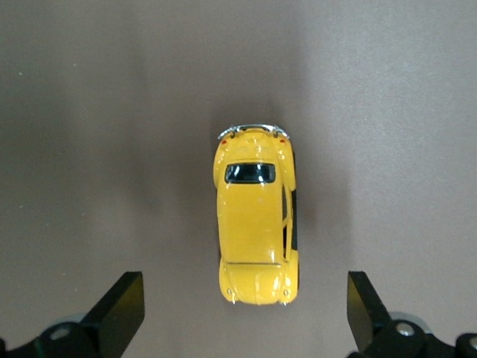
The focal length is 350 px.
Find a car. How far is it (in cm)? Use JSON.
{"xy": [254, 161], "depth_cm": 18.0}
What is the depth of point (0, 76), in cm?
21.3
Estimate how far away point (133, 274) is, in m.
0.144
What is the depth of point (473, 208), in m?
0.201
